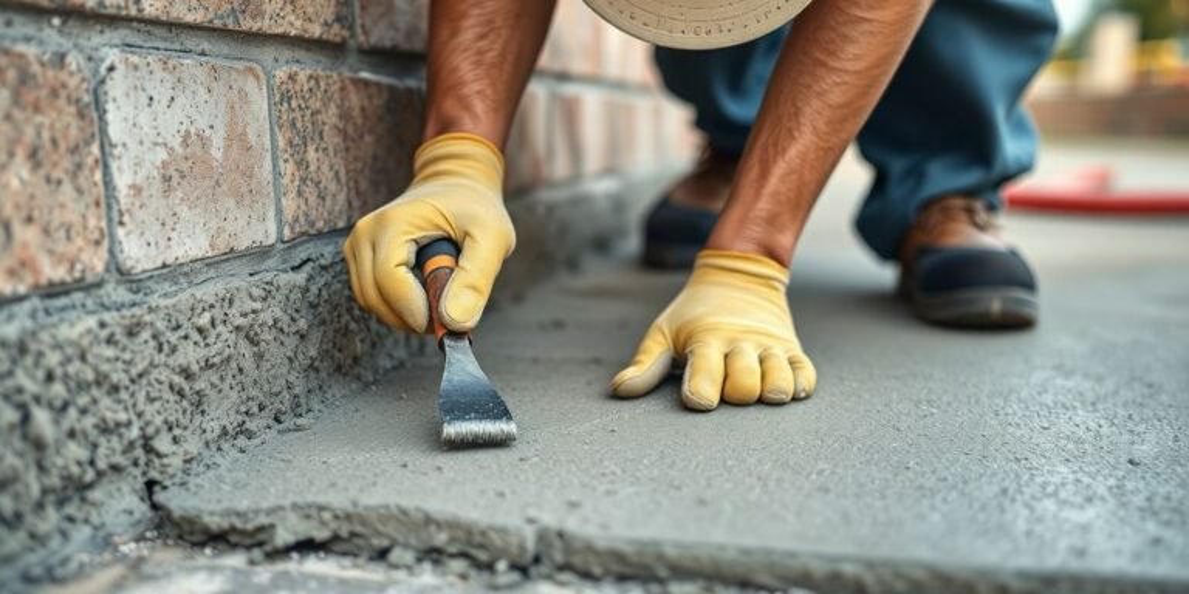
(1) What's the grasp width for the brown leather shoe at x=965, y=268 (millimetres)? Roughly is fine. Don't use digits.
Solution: One hundred fifteen millimetres
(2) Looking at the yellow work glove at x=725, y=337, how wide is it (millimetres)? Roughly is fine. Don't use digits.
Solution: One hundred twenty-three millimetres
